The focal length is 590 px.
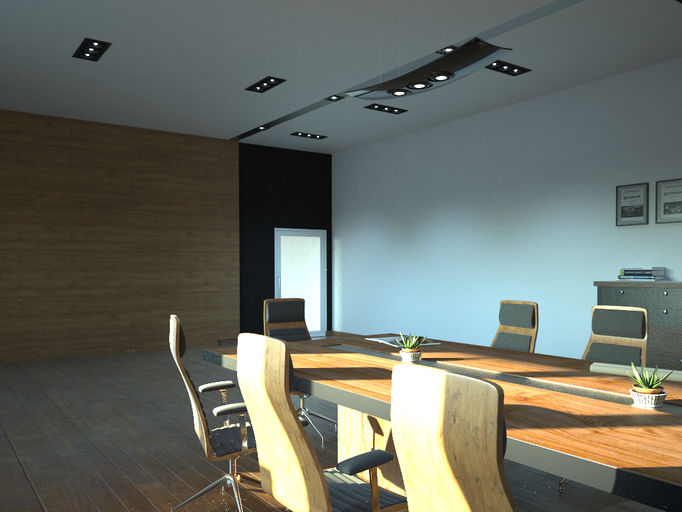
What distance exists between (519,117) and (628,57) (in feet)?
6.25

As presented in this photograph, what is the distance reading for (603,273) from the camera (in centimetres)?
731

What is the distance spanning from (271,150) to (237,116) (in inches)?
89.3

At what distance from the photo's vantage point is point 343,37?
5966 mm

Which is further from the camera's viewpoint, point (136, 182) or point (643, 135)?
point (136, 182)

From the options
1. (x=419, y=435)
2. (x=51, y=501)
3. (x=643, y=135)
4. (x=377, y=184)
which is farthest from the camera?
(x=377, y=184)

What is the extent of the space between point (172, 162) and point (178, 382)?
446 cm

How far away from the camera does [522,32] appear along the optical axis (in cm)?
584

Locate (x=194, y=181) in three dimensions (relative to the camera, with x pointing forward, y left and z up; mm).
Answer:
(10329, 2559, 1778)

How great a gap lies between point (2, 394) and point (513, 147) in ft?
23.6

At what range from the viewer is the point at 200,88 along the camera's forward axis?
301 inches

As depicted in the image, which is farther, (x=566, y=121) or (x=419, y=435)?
(x=566, y=121)

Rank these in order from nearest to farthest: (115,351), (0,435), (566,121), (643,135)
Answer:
(0,435) → (643,135) → (566,121) → (115,351)

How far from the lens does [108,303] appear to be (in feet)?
31.3

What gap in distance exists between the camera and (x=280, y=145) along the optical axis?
11.2 meters

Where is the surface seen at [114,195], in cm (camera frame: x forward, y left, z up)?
(955, 366, 143)

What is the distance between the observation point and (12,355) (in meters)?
8.76

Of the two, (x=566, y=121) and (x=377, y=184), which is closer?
(x=566, y=121)

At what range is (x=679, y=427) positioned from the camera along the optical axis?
218 cm

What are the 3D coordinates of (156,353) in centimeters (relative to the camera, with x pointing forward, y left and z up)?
(969, 303, -114)

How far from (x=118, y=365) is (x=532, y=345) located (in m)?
6.11

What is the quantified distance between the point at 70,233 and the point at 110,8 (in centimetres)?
476

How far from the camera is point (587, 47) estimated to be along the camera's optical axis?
245 inches
